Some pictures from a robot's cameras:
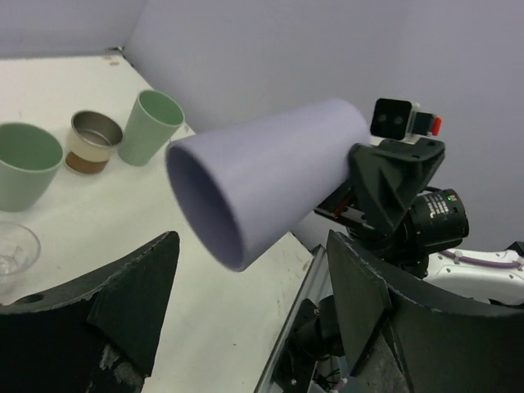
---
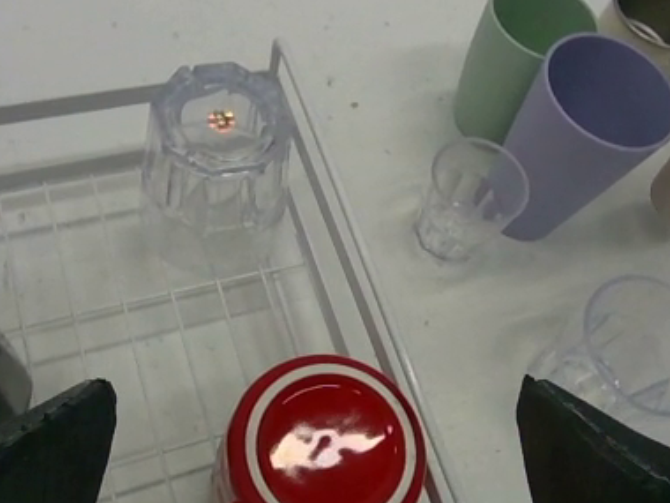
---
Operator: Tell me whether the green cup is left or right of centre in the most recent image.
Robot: right
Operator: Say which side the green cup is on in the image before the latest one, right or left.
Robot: left
